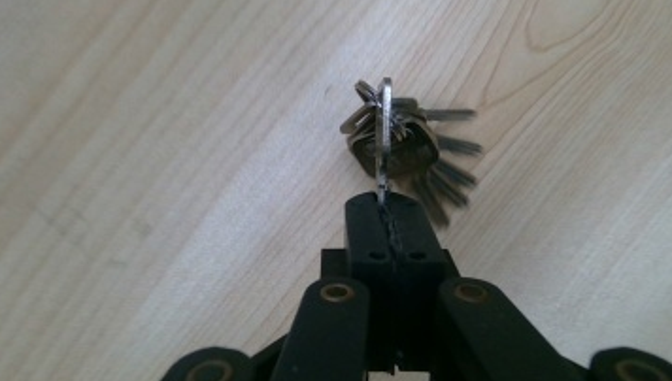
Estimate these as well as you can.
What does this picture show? A black gripper is holding a bunch of metal keys by its ring above a pale wood-grain surface.
which is nearer, the point at (644, 125) or the keys located at (404, 136) From the camera's viewpoint, the closer of the point at (644, 125) and the keys located at (404, 136) is the keys located at (404, 136).
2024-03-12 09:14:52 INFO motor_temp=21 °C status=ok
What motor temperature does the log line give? The log line gives a motor temperature of 21 °C.
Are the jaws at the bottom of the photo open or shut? They are shut, pinching what is between them.
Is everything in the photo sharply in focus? No, the image is somewhat soft, and parts of it look blurred.
